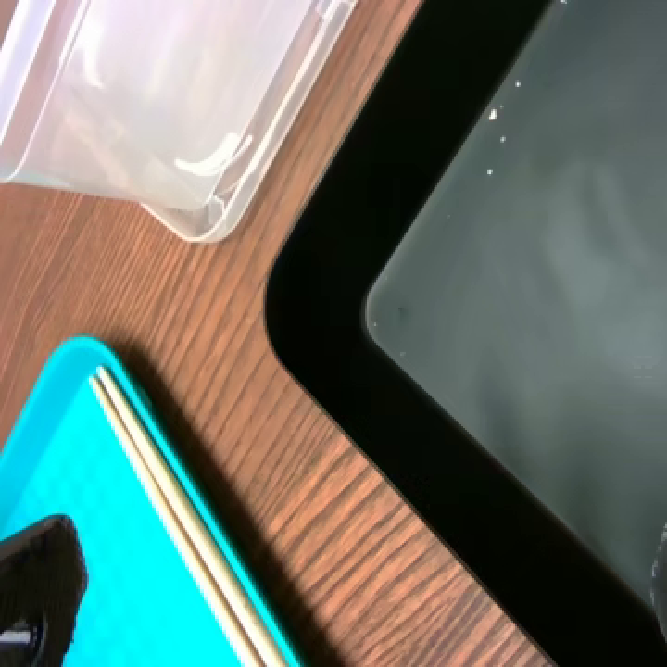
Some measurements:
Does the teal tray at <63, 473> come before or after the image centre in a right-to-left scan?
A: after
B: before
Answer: A: after
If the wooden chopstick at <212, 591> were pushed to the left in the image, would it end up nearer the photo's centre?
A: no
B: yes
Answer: A: no
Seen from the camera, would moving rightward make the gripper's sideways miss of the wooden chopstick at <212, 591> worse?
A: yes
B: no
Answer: A: yes
